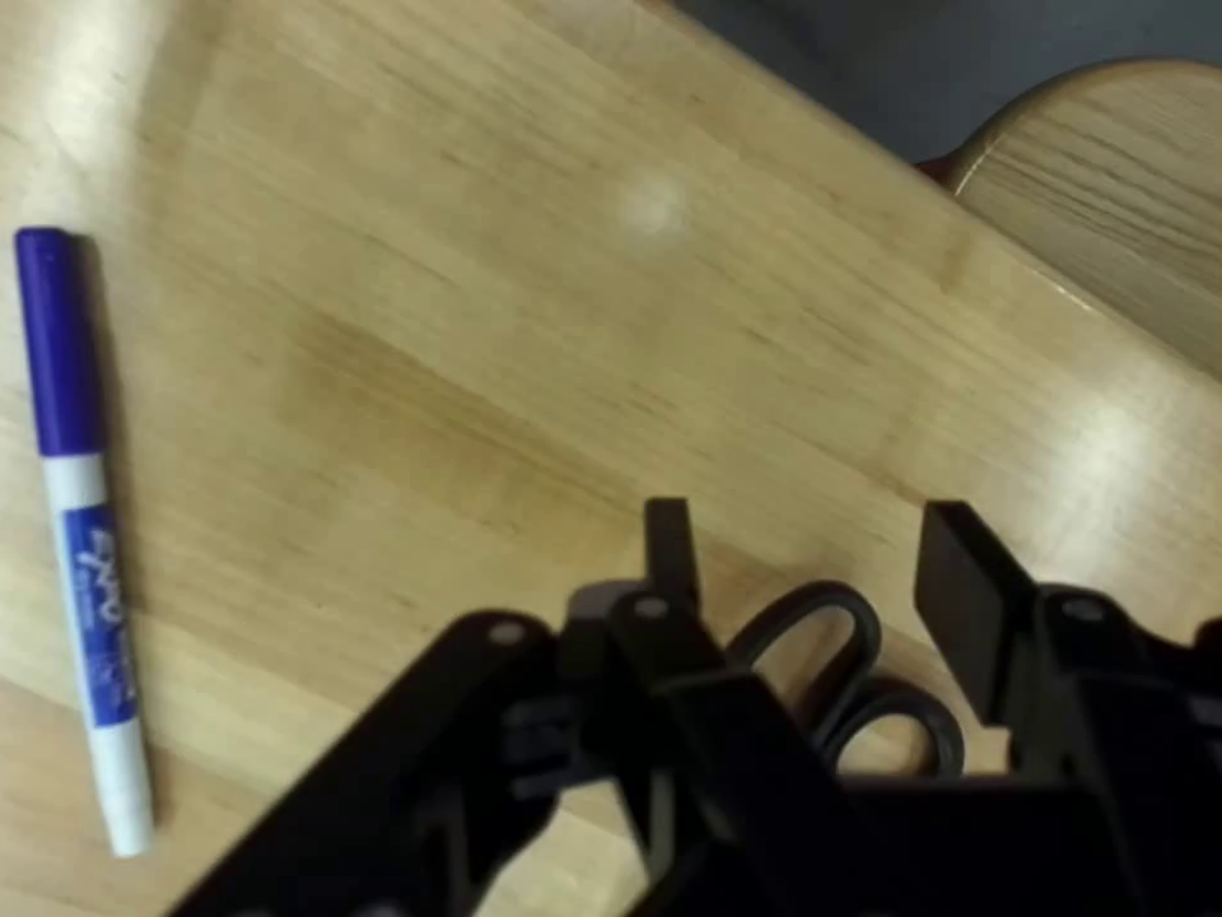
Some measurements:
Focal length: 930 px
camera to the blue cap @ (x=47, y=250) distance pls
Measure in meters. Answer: 0.192 meters
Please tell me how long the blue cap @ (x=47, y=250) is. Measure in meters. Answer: 0.046 meters
